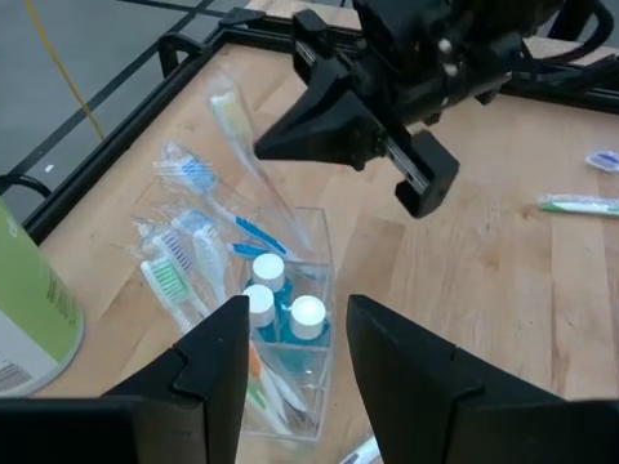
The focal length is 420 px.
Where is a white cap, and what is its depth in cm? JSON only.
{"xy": [307, 307], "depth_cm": 27.3}
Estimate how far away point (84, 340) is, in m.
0.368
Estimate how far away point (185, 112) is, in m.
0.569
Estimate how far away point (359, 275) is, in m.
0.397
